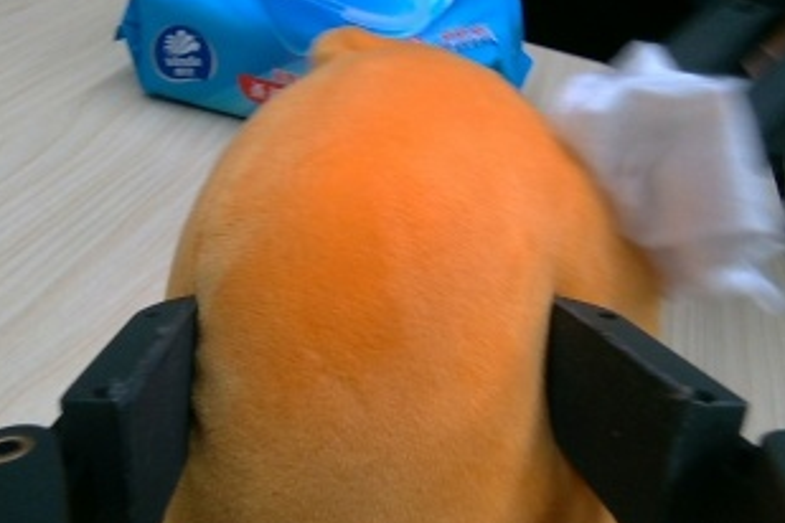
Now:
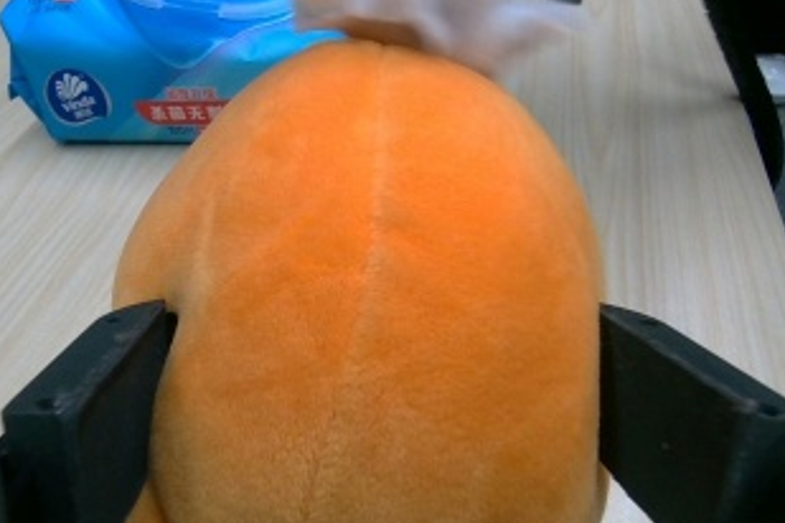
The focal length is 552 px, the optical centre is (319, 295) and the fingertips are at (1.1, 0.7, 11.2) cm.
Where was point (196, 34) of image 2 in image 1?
[319, 27]
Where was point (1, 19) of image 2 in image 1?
out of view
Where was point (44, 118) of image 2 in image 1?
[141, 65]
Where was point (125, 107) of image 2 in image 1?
[228, 77]
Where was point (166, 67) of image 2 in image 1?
[283, 50]
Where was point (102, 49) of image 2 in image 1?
[225, 17]
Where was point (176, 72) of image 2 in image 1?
[291, 57]
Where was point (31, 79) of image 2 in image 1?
[143, 27]
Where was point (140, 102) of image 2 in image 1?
[244, 76]
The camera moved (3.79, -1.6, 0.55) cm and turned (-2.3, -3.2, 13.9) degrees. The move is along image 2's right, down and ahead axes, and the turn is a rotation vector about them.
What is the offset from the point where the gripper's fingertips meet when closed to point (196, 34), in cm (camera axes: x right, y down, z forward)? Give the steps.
Same point in image 1: (319, 27)
Lens distortion: small
Without the rotation = (319, 27) rotated by (2.3, 3.2, -13.9) degrees = (282, 4)
Disparity in x = 282 - 196 = 86 px
Pixels from centre = 282 - 319 = -37 px
Depth = (focal length * move right - pixels from centre * move ahead) / disparity = (552 * 3.79 - (-37) * 0.55) / 86 = (2092.08 - (-20.35)) / 86 = 2112.43 / 86 = 24.6 cm
Right of the camera = (x - centre x) * depth / focal length = (196 - 319) * 24.6 / 552 = -5.5 cm
Down from the camera = (y - centre y) * depth / focal length = (34 - 295) * 24.6 / 552 = -11.6 cm
Offset = (right, down, depth) - fingertips = (-5.5, -11.6, 24.6) - (1.1, 0.7, 11.2) = (-6.6, -12.3, 13.4) cm
Would closing now pinch that exact spot? no
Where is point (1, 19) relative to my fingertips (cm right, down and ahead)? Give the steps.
Same point in image 1: out of view, so can't triangulate
Depth ≈ 25.8 cm
Right of the camera ≈ -15.1 cm
Down from the camera ≈ -13.1 cm
Offset = (right, down, depth) - fingertips = (-15.1, -13.1, 25.8) - (1.1, 0.7, 11.2) = (-16.2, -13.8, 14.6) cm
Would closing now pinch that exact spot? no
